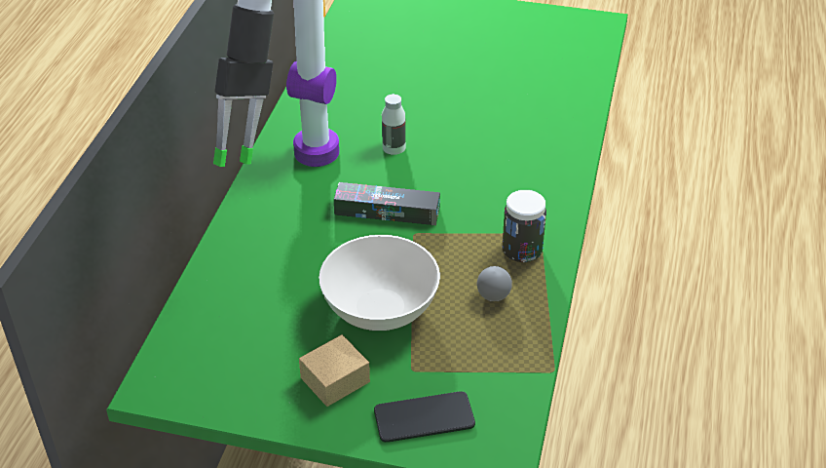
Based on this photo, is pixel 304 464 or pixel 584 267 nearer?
pixel 304 464

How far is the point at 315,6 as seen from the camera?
1959 millimetres

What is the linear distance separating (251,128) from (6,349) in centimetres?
140.2

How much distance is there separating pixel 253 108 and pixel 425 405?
1.719 ft

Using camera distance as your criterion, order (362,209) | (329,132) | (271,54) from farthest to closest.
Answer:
1. (271,54)
2. (329,132)
3. (362,209)

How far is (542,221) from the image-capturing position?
6.273 ft

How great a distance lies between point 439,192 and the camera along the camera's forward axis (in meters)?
2.044

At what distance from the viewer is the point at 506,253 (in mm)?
1967

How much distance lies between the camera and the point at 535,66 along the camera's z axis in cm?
239.5

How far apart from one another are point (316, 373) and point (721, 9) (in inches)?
110.92

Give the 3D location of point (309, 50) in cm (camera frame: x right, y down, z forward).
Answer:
(-17.8, -31.6, 200.7)

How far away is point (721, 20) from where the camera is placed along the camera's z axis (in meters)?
4.010

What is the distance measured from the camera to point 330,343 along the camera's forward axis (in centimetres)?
177.0

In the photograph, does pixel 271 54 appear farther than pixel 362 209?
Yes

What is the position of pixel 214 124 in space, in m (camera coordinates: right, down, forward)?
(-0.387, -0.214, 2.279)

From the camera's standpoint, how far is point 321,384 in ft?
5.625

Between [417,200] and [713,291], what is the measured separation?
51.03 inches
